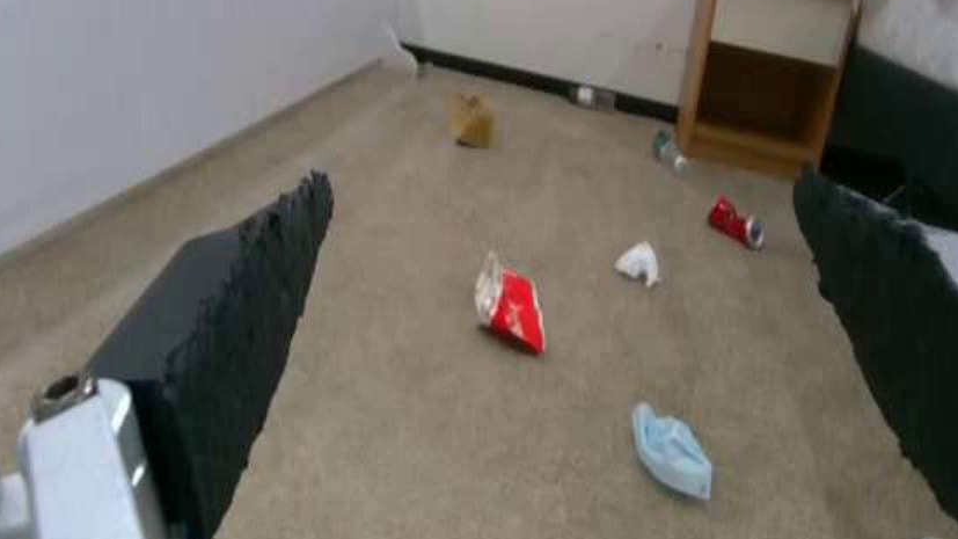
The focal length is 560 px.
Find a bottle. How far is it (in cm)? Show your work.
Pixel: (665, 150)
Endpoints: (655, 136), (681, 173)
Size in the image = √((681 − 655)² + (173 − 136)²) = 45 px
Physical size ≈ 13.5 cm
Distance from the camera = focal length × physical size / size in the image = 560 × 13.5 / 45 = 168.0 cm
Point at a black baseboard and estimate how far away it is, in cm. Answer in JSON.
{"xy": [541, 82], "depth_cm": 207.2}
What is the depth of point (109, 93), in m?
0.92
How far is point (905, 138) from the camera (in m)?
1.26
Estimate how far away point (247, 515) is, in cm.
56.1
